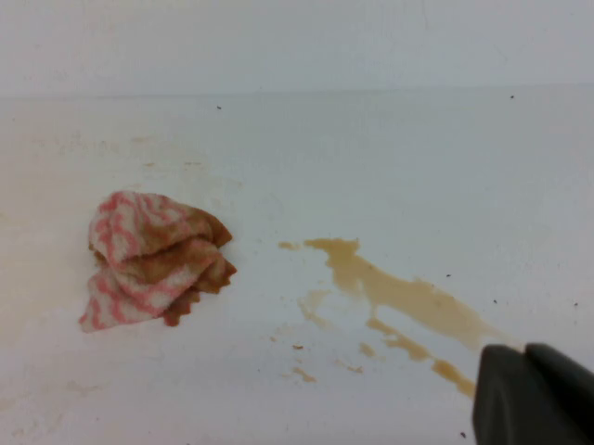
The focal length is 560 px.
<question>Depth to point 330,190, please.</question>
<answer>about 47 cm</answer>
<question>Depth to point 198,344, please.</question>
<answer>about 35 cm</answer>
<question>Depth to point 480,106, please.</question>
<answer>about 58 cm</answer>
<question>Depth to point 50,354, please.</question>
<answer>about 35 cm</answer>
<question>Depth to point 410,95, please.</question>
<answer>about 60 cm</answer>
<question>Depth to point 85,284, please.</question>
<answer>about 39 cm</answer>
